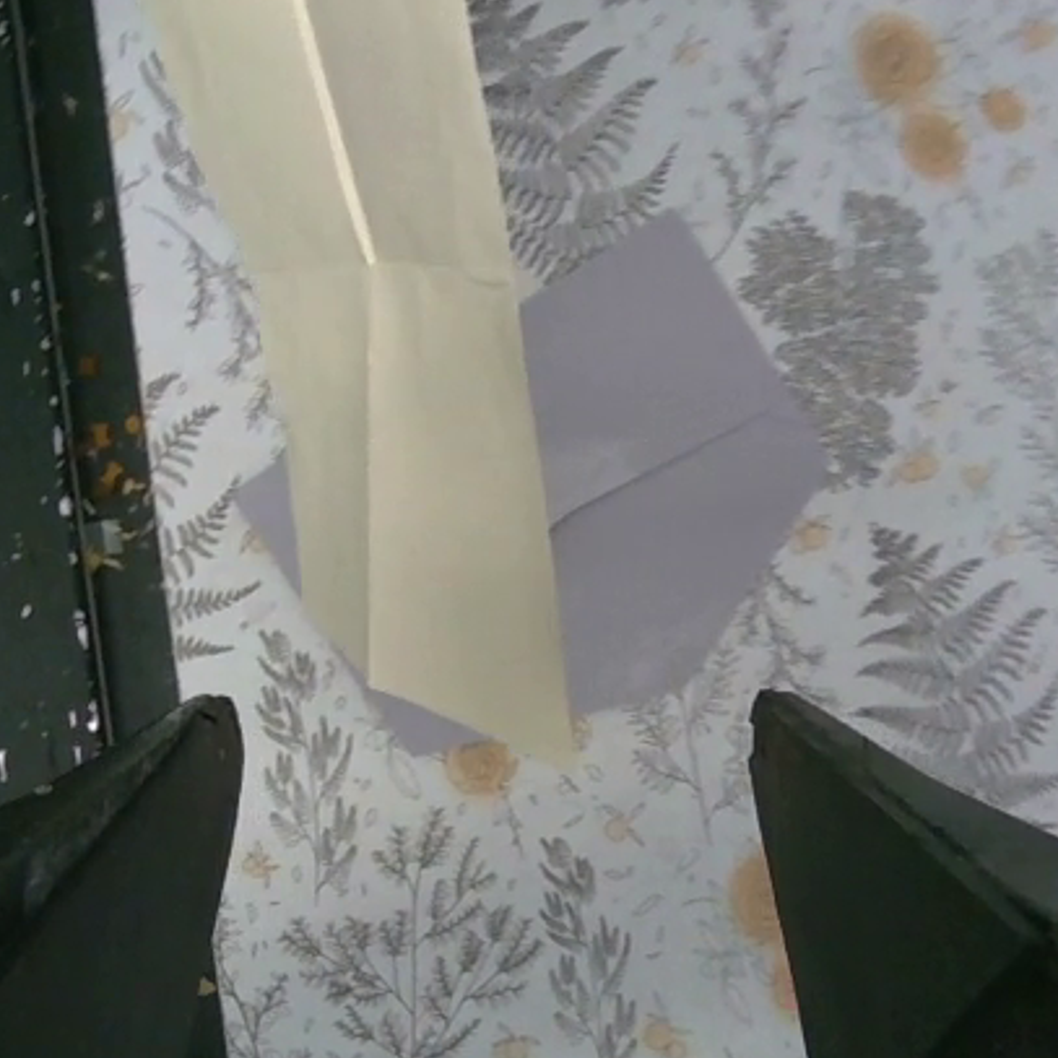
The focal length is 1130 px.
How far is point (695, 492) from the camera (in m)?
0.474
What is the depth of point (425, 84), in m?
0.200
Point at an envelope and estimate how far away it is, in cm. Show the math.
Pixel: (684, 456)
Opposite edges: (650, 221), (707, 654)
Apparent size = √((707 - 650)² + (654 - 221)²) = 437 px
Physical size ≈ 18.4 cm
Depth = focal length × physical size / apparent size = 1130 × 18.4 / 437 = 47.6 cm
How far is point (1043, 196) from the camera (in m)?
0.499
